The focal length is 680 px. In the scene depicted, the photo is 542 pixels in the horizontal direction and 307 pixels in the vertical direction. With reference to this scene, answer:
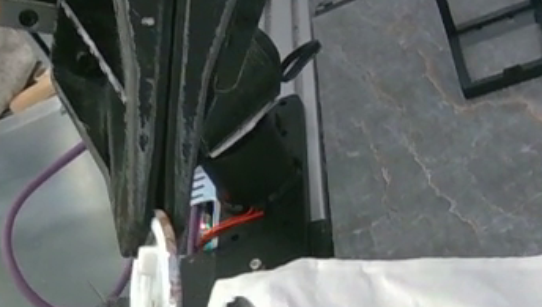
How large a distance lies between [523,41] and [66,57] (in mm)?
416

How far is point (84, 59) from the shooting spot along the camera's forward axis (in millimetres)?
201

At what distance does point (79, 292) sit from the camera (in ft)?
1.78

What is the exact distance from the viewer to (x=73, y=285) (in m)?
0.55

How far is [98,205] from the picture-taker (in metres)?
0.62

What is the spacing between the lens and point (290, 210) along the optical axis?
50.2cm

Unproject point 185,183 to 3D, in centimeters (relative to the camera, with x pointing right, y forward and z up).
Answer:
(-2.0, 15.7, -0.7)

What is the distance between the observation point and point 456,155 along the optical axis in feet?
1.59

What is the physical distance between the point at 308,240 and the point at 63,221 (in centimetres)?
26.6

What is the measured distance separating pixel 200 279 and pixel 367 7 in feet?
1.05

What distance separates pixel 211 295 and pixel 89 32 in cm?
29.3

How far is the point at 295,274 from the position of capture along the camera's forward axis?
433 mm

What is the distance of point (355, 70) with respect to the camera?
604mm

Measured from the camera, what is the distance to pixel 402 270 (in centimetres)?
42.2

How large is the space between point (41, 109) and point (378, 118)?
452mm

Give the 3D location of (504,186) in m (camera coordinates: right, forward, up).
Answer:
(0.145, 0.448, -0.022)

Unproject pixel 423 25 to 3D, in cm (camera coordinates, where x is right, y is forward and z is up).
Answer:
(12.5, 60.8, 10.5)

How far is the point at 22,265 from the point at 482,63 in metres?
0.42
